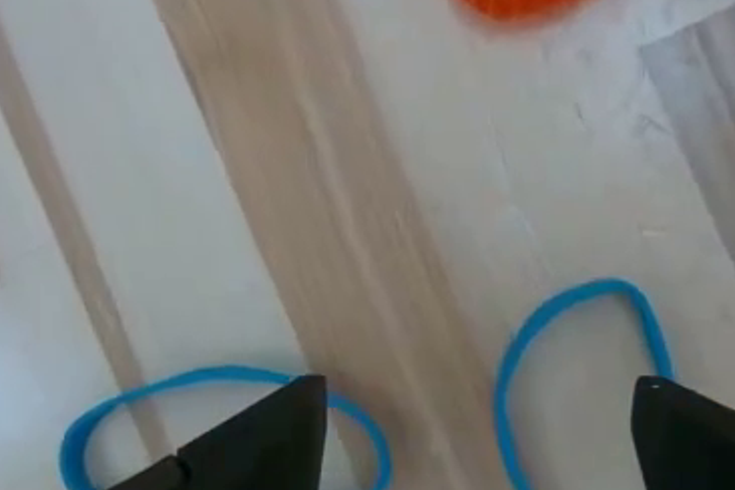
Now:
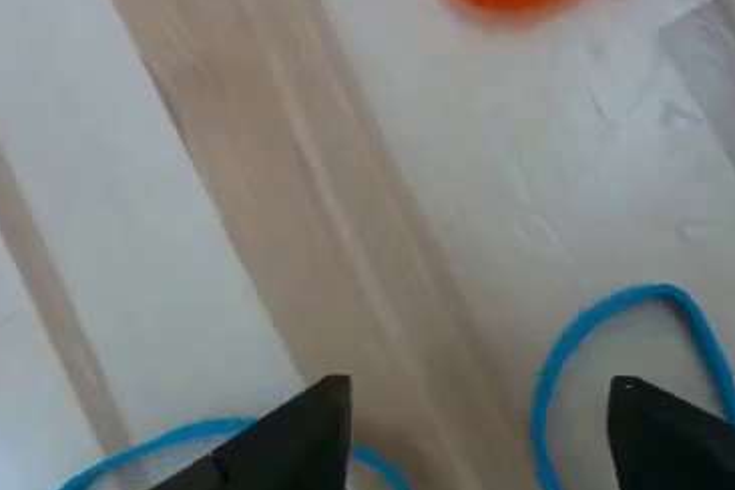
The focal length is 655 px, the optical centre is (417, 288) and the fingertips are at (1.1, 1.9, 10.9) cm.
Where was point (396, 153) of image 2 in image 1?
[395, 139]
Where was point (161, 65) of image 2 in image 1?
[186, 41]
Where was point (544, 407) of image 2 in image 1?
[508, 376]
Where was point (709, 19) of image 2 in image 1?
[688, 42]
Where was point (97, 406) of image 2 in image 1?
[113, 342]
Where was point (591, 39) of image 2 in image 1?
[580, 48]
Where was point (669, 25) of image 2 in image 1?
[652, 44]
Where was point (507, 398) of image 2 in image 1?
[477, 367]
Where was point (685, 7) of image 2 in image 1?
[669, 28]
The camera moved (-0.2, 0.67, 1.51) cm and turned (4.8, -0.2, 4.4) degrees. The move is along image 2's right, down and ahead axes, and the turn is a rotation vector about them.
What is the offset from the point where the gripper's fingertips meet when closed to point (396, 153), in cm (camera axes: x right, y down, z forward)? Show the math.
Same point in image 1: (395, 139)
Lens distortion: small
Without the rotation = (395, 139) rotated by (-4.8, 0.2, -4.4) degrees = (388, 198)
Shift in y = 198 − 153 = 45 px
Pixels from centre = 198 − 288 = -90 px
Depth = (focal length × move down − pixels from centre × move ahead) / shift = (655 × 0.67 − (-90) × 1.51) / 45 = (438.85 − (-135.9)) / 45 = 574.75 / 45 = 12.8 cm
Right of the camera = (x − centre x) × depth / focal length = (396 − 417) × 12.8 / 655 = -0.4 cm
Down from the camera = (y − centre y) × depth / focal length = (153 − 288) × 12.8 / 655 = -2.6 cm
Offset = (right, down, depth) − fingertips = (-0.4, -2.6, 12.8) − (1.1, 1.9, 10.9) = (-1.5, -4.5, 1.9) cm
Would the fingertips close on that exact spot? no
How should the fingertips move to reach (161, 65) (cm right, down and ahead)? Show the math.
Same point in image 1: (186, 41)
Lens distortion: small
Without the rotation = (186, 41) rotated by (-4.8, 0.2, -4.4) degrees = (179, 120)
Shift in y = 120 − 65 = 55 px
Pixels from centre = 120 − 288 = -168 px
Depth = (focal length × move down − pixels from centre × move ahead) / shift = (655 × 0.67 − (-168) × 1.51) / 55 = (438.85 − (-253.68)) / 55 = 692.53 / 55 = 12.6 cm
Right of the camera = (x − centre x) × depth / focal length = (161 − 417) × 12.6 / 655 = -4.9 cm
Down from the camera = (y − centre y) × depth / focal length = (65 − 288) × 12.6 / 655 = -4.3 cm
Offset = (right, down, depth) − fingertips = (-4.9, -4.3, 12.6) − (1.1, 1.9, 10.9) = (-6.0, -6.2, 1.7) cm
Would the fingertips close on that exact spot? no
